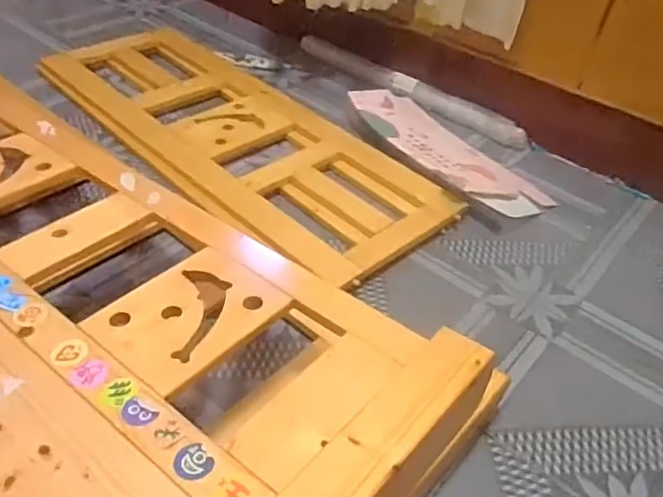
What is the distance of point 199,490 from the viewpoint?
523mm

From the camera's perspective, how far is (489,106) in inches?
55.77

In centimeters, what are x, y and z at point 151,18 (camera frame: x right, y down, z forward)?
(-52.8, -67.1, 177.5)

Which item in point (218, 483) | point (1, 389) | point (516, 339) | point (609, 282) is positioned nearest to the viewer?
point (218, 483)

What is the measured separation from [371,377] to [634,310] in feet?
2.064

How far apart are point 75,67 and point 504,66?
0.982m

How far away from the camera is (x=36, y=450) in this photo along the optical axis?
55.0 centimetres

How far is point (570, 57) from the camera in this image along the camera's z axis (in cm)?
126.7

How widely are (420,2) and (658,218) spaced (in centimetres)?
71.7

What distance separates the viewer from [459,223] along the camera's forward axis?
117.2cm

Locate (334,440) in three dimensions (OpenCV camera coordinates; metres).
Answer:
(0.003, 0.194, 0.571)

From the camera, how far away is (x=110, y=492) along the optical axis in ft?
1.697

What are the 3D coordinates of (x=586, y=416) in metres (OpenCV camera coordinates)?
(0.395, 0.261, 0.883)

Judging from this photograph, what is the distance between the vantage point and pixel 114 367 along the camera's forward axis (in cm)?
63.7

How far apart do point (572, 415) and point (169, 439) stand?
62.3cm

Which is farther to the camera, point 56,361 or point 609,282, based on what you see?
point 609,282

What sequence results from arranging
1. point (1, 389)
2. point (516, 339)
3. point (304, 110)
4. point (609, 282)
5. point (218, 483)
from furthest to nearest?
point (304, 110)
point (609, 282)
point (516, 339)
point (1, 389)
point (218, 483)

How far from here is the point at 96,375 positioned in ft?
2.047

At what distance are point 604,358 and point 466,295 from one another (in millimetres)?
243

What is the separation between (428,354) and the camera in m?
0.654

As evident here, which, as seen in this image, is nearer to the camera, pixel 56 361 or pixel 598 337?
pixel 56 361

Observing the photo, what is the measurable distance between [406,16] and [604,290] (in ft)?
2.651

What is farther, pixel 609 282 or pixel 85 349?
pixel 609 282
